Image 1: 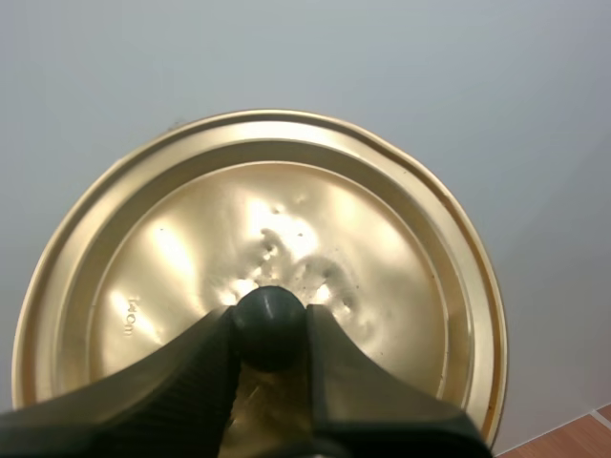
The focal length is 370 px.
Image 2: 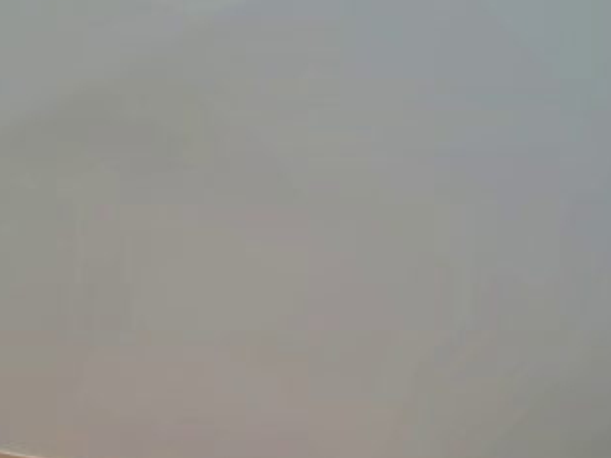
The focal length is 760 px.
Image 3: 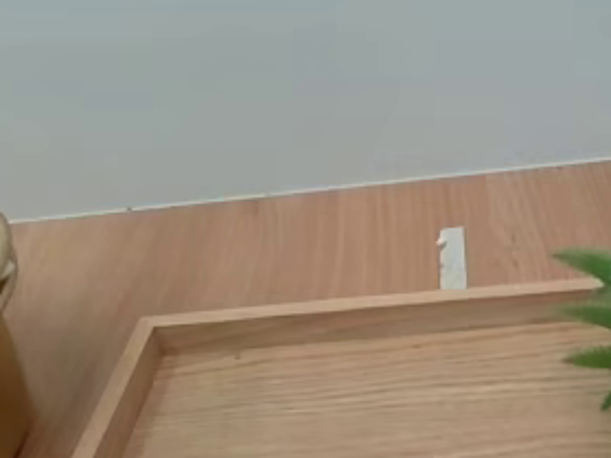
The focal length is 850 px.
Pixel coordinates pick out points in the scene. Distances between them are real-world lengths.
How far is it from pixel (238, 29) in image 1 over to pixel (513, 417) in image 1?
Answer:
about 24.4 inches
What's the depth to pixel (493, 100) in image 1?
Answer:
about 15.0 inches
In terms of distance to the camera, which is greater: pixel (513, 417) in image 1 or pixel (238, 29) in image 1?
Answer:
pixel (513, 417) in image 1
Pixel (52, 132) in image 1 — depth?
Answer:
about 11.4 inches
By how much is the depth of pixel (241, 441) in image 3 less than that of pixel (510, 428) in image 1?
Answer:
9.5 inches
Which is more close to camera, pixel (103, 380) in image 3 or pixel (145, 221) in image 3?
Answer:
pixel (103, 380) in image 3
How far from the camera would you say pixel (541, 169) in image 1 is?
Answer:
about 16.7 inches
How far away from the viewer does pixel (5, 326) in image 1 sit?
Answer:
about 12.7 inches
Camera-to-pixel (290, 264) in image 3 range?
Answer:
about 16.9 inches
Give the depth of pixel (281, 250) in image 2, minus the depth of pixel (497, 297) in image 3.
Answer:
2.5 inches
